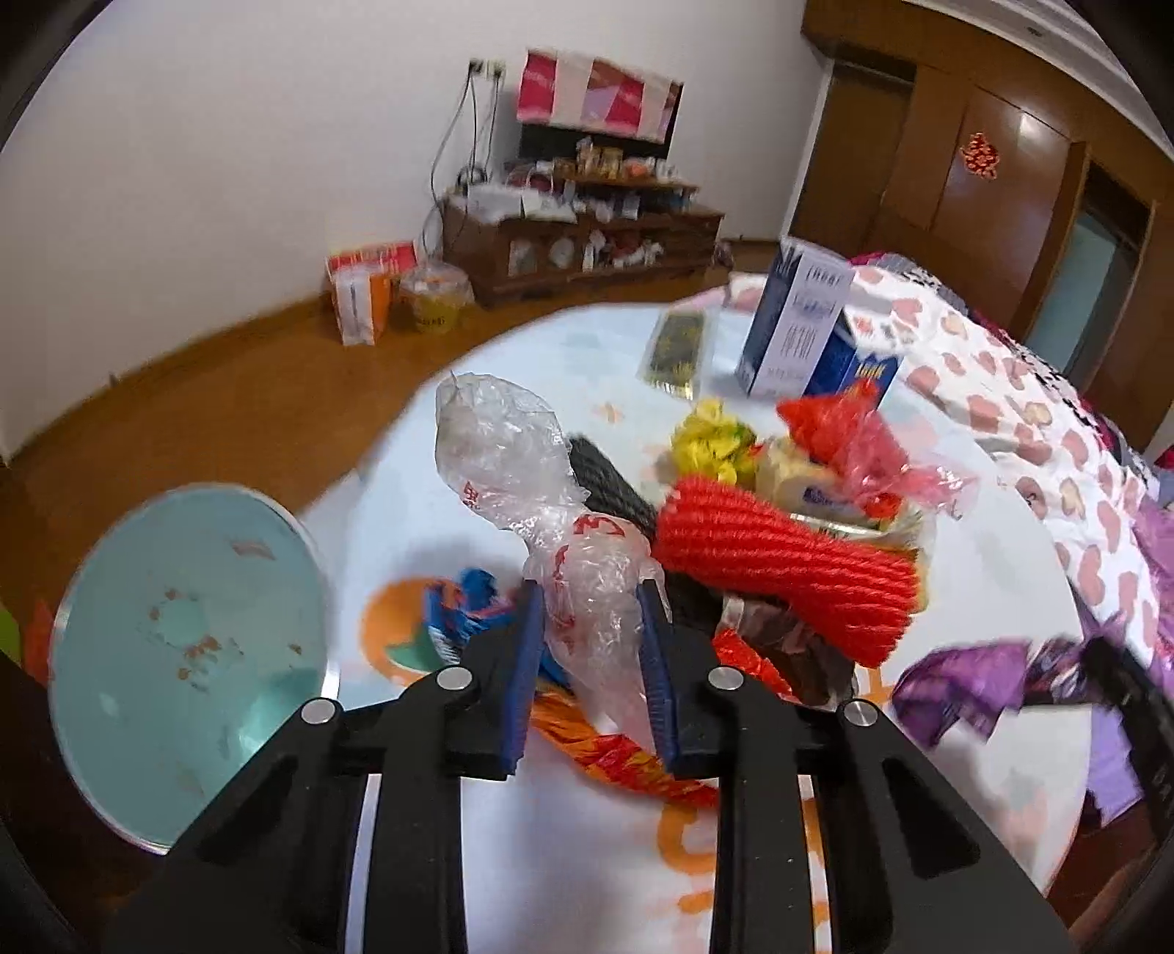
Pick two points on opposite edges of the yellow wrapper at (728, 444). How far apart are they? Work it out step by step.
Real span ~ 5.2 cm
Endpoints: (673, 435), (759, 449)
Apparent span = sqrt((759 - 673)**2 + (449 - 435)**2) = 87 px
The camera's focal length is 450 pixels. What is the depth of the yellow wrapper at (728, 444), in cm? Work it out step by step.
Distance = focal length * real span / apparent span = 450 * 5.2 / 87 = 26.9 cm
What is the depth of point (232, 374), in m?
1.264
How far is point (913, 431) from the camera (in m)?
0.362
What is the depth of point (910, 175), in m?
2.104
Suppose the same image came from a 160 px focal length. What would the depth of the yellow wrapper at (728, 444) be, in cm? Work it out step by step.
Distance = focal length * real span / apparent span = 160 * 5.2 / 87 = 9.6 cm
